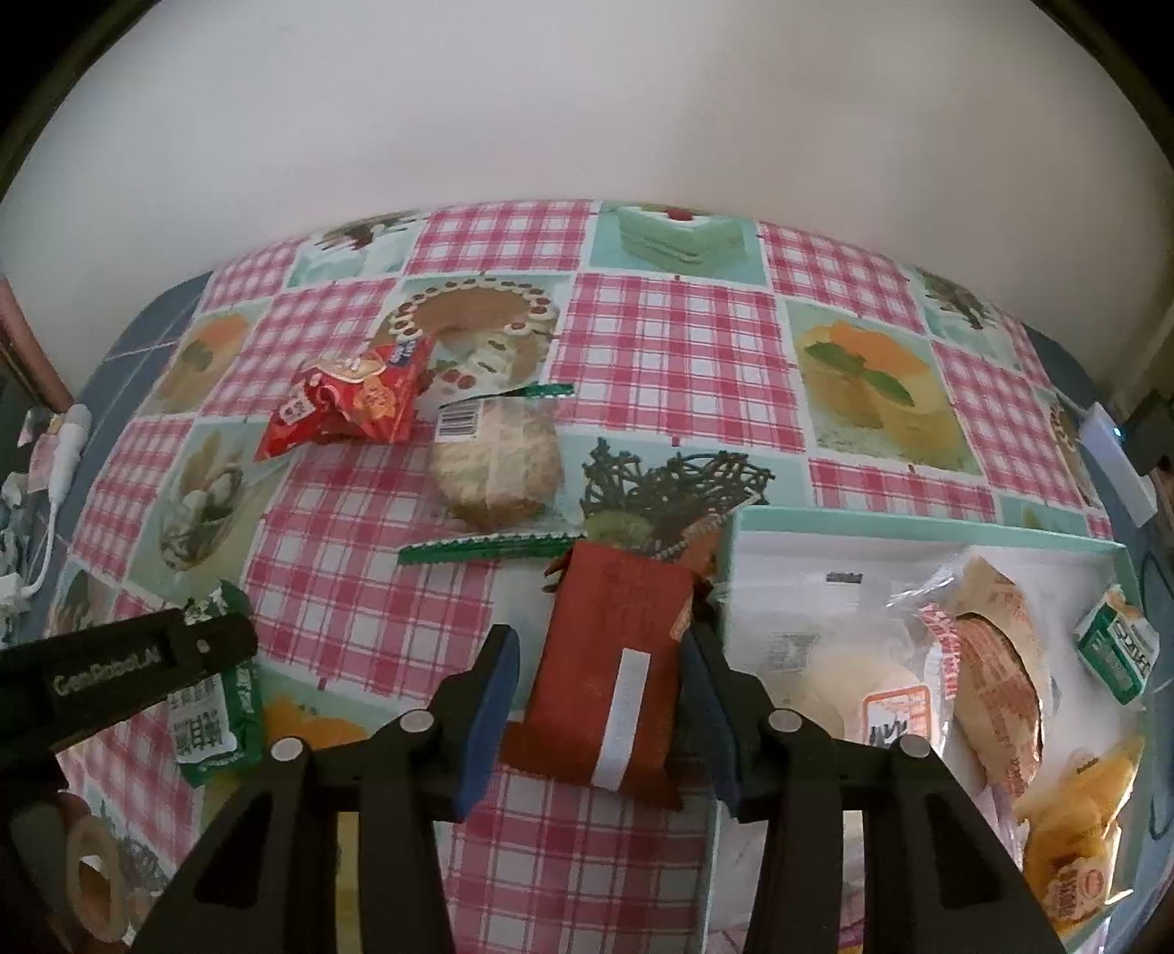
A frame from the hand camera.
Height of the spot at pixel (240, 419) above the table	0 centimeters.
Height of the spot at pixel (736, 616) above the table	3 centimeters.
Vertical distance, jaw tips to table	2 centimeters.
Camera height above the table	15 centimeters.
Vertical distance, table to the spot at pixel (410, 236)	2 centimeters.
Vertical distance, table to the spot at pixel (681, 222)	2 centimeters.
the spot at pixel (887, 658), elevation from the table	5 centimeters.
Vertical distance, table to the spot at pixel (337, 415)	3 centimeters.
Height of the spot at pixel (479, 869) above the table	0 centimeters.
